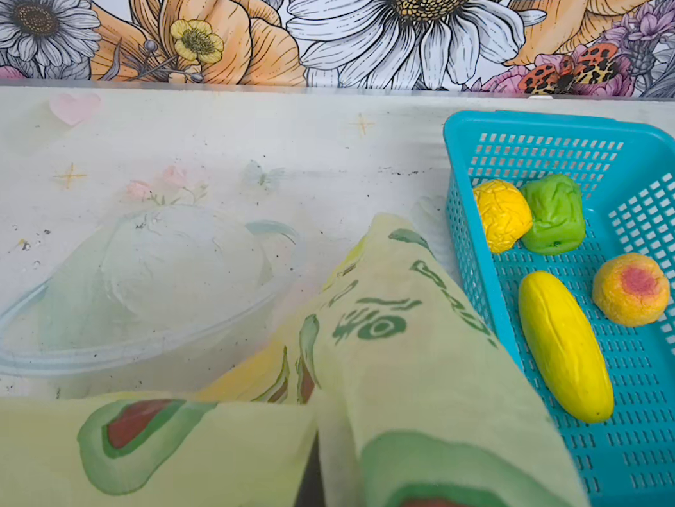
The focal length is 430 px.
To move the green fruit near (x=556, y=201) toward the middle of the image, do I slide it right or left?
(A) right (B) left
(B)
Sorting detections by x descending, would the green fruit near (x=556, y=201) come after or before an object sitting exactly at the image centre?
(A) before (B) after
(A)
